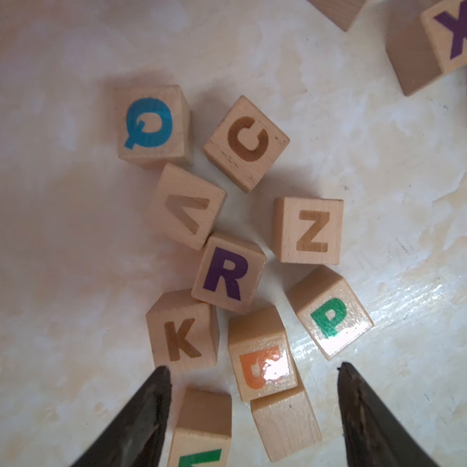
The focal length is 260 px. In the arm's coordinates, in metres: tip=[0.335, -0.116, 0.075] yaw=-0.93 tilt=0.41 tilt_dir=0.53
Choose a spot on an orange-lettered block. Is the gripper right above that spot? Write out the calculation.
Orange-lettered block: pixel (264, 367)
Where the gripper would land: (247, 332)
Error right in the image ≈ 0.009 m
Error up in the image ≈ -0.015 m
Image right, in the arm's axes = (cos(yaw), sin(yaw)) = (cos(-0.93), sin(-0.93)) = (0.598, -0.802)
Image up, in the arm's axes = (-sin(yaw), cos(yaw)) = (0.802, 0.598)
Move = error right × image right + error up × image up = 0.009 × (0.598, -0.802) + (-0.015) × (0.802, 0.598) = (-0.007, -0.016) m
Target = tip + move = (0.335, -0.116) + (-0.007, -0.016) = (0.328, -0.132) m
Distance to move = √((-0.007)² + (-0.016)²) = 0.017 m
Lined up (within 0.02 m)? 0.017 < 0.02, so yes
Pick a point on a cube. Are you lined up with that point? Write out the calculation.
Cube: pixel (329, 308)
Where the gripper would land: (247, 332)
Error right in the image ≈ 0.040 m
Error up in the image ≈ 0.012 m
Image right, in the arm's axes = (cos(yaw), sin(yaw)) = (cos(-0.93), sin(-0.93)) = (0.598, -0.802)
Image up, in the arm's axes = (-sin(yaw), cos(yaw)) = (0.802, 0.598)
Move = error right × image right + error up × image up = 0.040 × (0.598, -0.802) + 0.012 × (0.802, 0.598) = (0.034, -0.025) m
Target = tip + move = (0.335, -0.116) + (0.034, -0.025) = (0.369, -0.141) m
Distance to move = √(0.034² + (-0.025)²) = 0.042 m
Lined up (within 0.02 m)? 0.042 ≥ 0.02, so no
